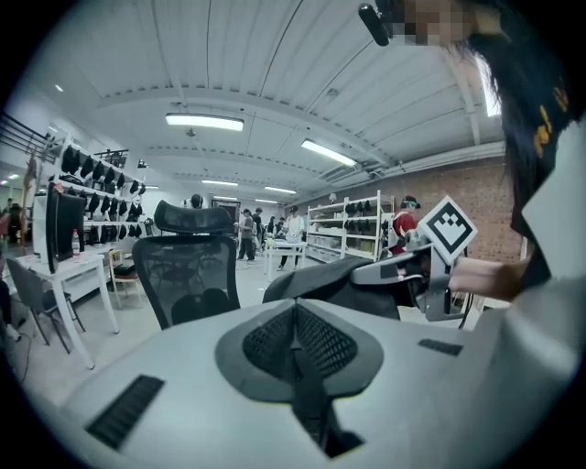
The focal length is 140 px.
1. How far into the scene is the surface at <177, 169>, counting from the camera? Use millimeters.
approx. 3388 mm
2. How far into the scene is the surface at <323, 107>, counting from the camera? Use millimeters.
approx. 1529 mm
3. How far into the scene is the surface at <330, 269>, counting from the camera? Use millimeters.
approx. 213 mm
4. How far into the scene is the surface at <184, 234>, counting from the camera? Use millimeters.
approx. 571 mm
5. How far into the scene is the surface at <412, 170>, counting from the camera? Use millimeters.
approx. 2139 mm
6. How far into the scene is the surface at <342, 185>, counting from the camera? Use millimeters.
approx. 4002 mm
